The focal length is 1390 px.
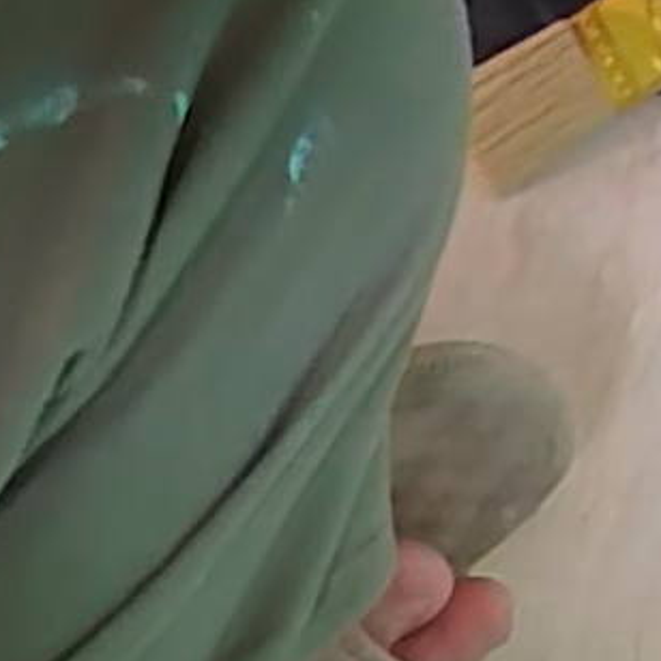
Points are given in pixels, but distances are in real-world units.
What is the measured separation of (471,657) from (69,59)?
0.669 feet

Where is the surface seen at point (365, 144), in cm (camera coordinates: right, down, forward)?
(0.5, -2.6, 19.7)

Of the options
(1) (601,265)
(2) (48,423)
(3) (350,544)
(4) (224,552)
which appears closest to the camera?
(2) (48,423)

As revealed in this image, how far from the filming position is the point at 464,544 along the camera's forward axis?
0.359 meters

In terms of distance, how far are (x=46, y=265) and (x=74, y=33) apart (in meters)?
0.029

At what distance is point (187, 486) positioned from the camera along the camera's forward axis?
19.9 cm

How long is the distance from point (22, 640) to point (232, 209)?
70 millimetres

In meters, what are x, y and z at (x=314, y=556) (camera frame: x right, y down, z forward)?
(-0.003, 0.037, 0.227)

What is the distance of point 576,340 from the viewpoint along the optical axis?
0.411 meters

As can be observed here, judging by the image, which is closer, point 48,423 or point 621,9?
point 48,423

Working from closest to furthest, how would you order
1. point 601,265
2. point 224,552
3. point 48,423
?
point 48,423, point 224,552, point 601,265

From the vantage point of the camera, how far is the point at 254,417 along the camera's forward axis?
0.657 ft

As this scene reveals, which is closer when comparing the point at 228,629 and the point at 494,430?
the point at 228,629

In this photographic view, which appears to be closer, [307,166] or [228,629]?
[307,166]

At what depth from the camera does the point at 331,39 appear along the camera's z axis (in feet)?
0.616

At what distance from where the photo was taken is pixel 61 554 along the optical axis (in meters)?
0.196

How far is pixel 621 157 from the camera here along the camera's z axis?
1.414ft

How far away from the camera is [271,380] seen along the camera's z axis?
19.9cm

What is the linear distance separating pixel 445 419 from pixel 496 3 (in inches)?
7.28

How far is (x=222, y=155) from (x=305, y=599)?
8.2 centimetres

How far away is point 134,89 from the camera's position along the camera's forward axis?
17.4 cm

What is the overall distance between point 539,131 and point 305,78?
25.3 cm

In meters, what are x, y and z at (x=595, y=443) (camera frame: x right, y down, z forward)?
(0.077, 0.033, 0.398)
